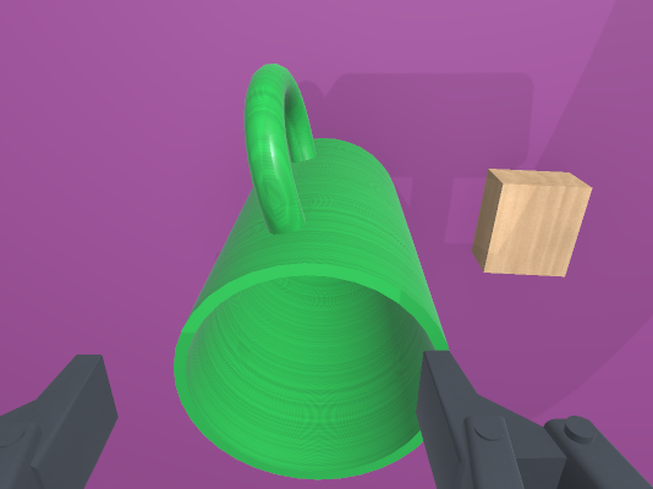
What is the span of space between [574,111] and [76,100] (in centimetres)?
20.8

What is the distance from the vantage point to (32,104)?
0.195 metres

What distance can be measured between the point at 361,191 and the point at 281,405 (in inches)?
2.82

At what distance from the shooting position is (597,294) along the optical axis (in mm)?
231

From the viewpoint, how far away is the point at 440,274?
228 millimetres

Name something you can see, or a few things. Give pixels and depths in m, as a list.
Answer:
- block (528,221): 0.192 m
- mug (307,336): 0.179 m

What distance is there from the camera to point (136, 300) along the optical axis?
0.782ft

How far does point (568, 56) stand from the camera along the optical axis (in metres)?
0.183

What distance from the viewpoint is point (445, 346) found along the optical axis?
0.107 m

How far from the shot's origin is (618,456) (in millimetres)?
74

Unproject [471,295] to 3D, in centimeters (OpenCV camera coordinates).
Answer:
(7.2, 2.5, 23.2)

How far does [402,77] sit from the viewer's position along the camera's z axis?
188mm

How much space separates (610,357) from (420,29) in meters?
0.193

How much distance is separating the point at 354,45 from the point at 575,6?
84 millimetres

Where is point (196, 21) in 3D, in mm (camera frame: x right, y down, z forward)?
(-51, -88, 180)

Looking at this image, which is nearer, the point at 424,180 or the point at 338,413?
the point at 338,413
